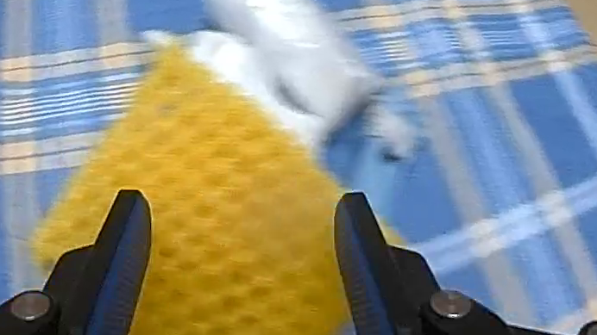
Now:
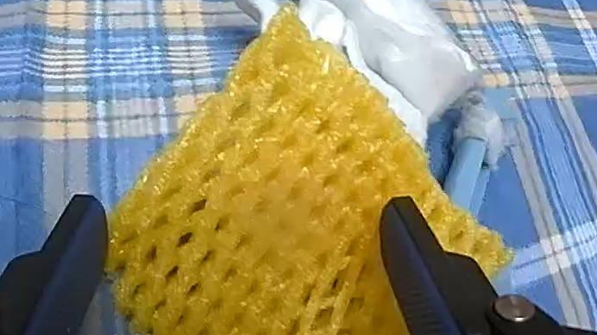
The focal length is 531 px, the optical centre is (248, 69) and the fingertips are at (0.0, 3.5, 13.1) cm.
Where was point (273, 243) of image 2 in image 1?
[174, 244]
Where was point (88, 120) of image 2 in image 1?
[38, 155]
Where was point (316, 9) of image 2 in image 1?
[210, 42]
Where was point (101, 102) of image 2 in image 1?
[48, 140]
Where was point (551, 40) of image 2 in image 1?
[484, 30]
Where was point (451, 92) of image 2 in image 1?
[346, 98]
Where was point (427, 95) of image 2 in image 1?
[323, 103]
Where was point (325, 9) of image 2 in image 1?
[220, 40]
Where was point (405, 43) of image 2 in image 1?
[299, 60]
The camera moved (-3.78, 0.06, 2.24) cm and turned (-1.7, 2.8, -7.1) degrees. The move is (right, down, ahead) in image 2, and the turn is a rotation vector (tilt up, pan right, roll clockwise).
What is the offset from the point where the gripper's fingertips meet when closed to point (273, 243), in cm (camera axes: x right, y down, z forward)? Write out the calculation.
Same point in image 1: (174, 244)
Lens distortion: small
Without the rotation = (174, 244) rotated by (1.7, -2.8, 7.1) degrees = (128, 216)
Parallax in x = 128 - 273 = -145 px
Pixels from centre = 128 - 248 = -120 px
Depth = (focal length * move right - pixels from centre * move ahead) / parallax = (531 * (-3.78) - (-120) * 2.24) / (-145) = (-2007.18 - (-268.8)) / (-145) = -1738.38 / (-145) = 12.0 cm
Right of the camera ~ 0.6 cm
Down from the camera ~ 4.1 cm
From the fingertips = (right, down, depth) - fingertips = (0.6, 4.1, 12.0) - (0.0, 3.5, 13.1) = (0.6, 0.6, -1.1) cm
Between the fingers? yes
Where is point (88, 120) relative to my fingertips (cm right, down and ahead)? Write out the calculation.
Same point in image 1: (38, 155)
Lens distortion: too large to triangulate
Estimated depth ~ 14.4 cm
Right of the camera ~ -4.5 cm
Down from the camera ~ 1.4 cm
From the fingertips = (right, down, depth) - fingertips = (-4.5, 1.4, 14.4) - (0.0, 3.5, 13.1) = (-4.5, -2.1, 1.3) cm
Between the fingers? no
